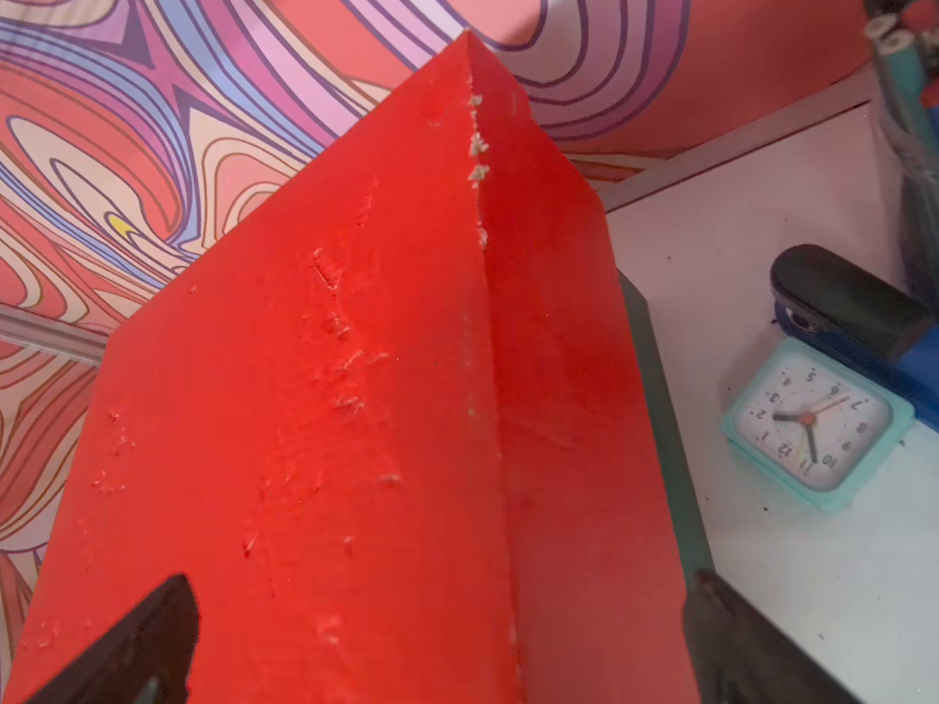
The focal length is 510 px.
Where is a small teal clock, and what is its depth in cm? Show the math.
Pixel: (816, 421)
Endpoints: (777, 479), (853, 371)
Span in the image = sqrt((853 - 777)**2 + (479 - 371)**2) = 132 px
Real span ~ 6.1 cm
Distance from the camera = focal length * real span / span in the image = 510 * 6.1 / 132 = 23.6 cm
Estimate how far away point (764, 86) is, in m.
0.34
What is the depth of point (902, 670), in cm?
22.2
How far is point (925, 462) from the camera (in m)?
0.24
